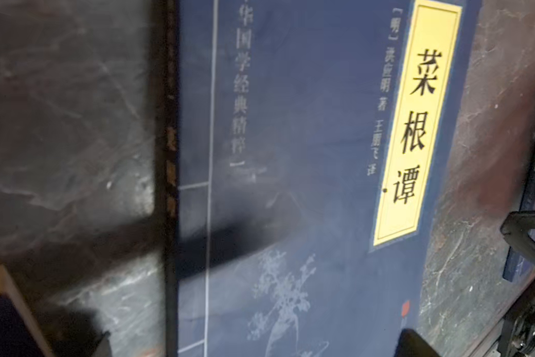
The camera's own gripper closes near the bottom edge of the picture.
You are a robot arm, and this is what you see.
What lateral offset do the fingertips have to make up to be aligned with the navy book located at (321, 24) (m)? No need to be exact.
For the navy book located at (321, 24): 0.02 m to the right.

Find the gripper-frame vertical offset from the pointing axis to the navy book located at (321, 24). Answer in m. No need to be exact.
The gripper's vertical error to the navy book located at (321, 24), expressed in its own frame, is 0.07 m up.

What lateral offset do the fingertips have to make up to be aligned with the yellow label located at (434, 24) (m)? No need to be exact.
For the yellow label located at (434, 24): 0.07 m to the right.

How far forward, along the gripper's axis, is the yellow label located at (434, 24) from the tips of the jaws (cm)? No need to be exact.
Close to 8 cm.

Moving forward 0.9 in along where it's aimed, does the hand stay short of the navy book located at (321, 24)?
Yes.

